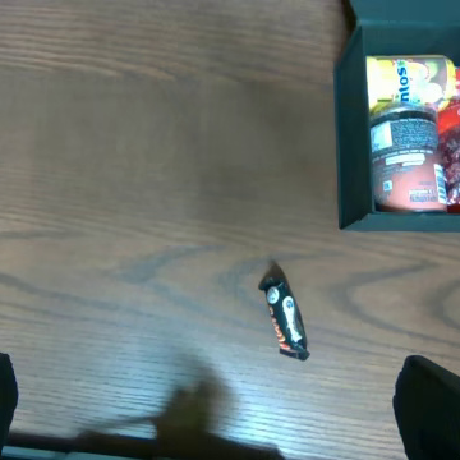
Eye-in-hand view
Tell me the up/down offset of the box seen at (x=451, y=30) relative to the end effector's line of sight in the wrist image. Answer in centimeters.
Answer: Up 7.1 centimetres
Find the left/right offset of the box seen at (x=451, y=30) relative to the tips of the gripper. Answer in centimeters.
Answer: Right 23.0 centimetres
Along the tool's pointing axis, how far past the tip is the box seen at (x=451, y=30)? Answer in centimeters.
Answer: 35.0 centimetres
